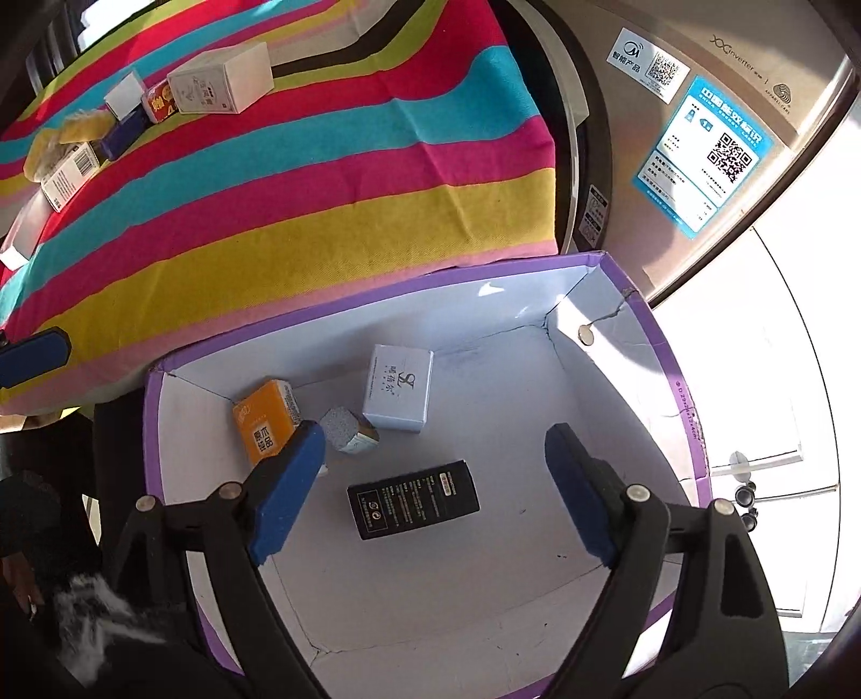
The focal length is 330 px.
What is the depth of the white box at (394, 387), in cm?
18.1
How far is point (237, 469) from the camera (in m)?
0.208
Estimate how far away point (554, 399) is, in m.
0.270
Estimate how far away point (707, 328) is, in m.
0.256
